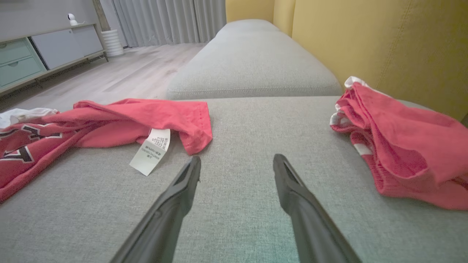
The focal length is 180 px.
> For moving the red garment seen at x=96, y=125 to the white ribbed cylinder, state the direction in the image: up or down.
Up
> Is the label too wide for a parallel gripper with a 1 cm stroke? Return a boolean.
True
> With the wrist camera held in place, toward which side should the white ribbed cylinder be moved to centre it horizontally in the image?
Right
